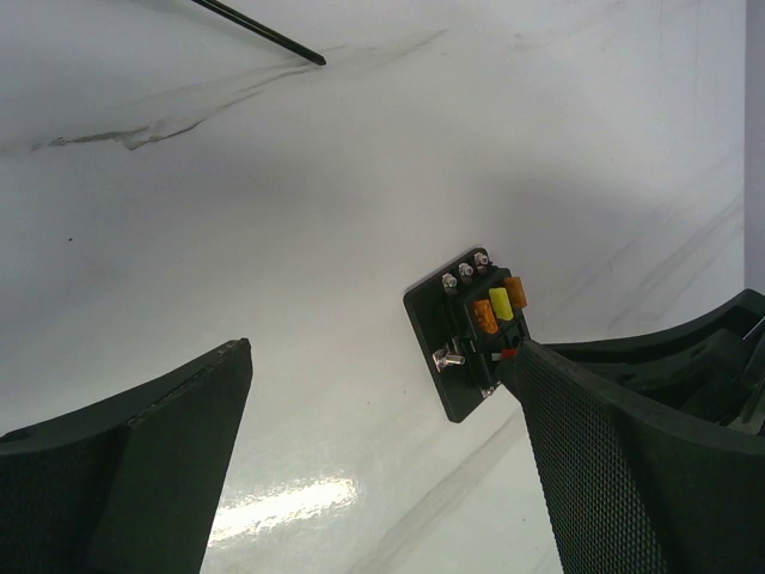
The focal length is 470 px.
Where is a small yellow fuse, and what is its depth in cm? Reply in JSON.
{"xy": [500, 301], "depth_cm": 26.5}
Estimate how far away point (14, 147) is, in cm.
15.6
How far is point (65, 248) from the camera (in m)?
0.164
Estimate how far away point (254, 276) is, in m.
0.206
